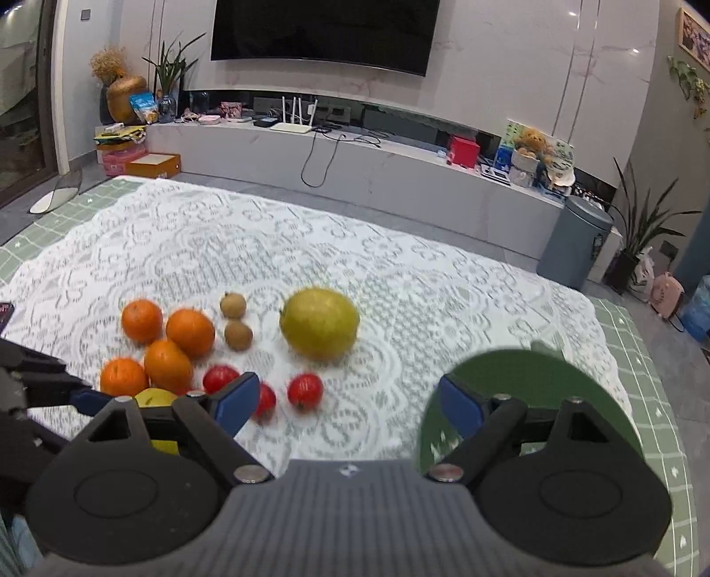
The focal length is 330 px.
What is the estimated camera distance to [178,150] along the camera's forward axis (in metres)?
1.642

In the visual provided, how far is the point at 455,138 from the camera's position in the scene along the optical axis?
141.7 centimetres

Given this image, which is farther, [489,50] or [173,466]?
[489,50]

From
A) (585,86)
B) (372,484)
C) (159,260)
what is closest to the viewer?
(372,484)

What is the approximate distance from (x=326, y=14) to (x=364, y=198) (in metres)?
0.983

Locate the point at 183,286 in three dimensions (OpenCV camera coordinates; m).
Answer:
(-0.195, -0.014, 0.356)

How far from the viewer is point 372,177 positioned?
1478 mm

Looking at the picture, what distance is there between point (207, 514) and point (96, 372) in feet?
0.974

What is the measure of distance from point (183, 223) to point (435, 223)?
1.274 meters

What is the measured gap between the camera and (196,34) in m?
1.358

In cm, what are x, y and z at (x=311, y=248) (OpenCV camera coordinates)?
(-5.3, -6.9, 45.3)

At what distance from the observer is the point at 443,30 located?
1151mm

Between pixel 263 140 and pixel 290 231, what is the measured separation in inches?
49.89

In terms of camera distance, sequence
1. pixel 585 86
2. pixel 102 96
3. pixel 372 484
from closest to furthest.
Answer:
pixel 372 484, pixel 585 86, pixel 102 96

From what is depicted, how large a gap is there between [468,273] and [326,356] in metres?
0.281

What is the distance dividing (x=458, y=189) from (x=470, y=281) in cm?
110.7

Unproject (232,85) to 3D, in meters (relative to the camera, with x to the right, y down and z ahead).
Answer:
(-0.691, -1.260, 1.581)

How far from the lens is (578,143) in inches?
50.18

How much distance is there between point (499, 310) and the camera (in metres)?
0.408

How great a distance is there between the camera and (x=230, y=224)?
47.9 cm

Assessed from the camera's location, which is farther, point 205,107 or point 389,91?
point 205,107

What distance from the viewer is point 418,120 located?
1.526 m

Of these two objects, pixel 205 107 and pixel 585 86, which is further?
pixel 205 107
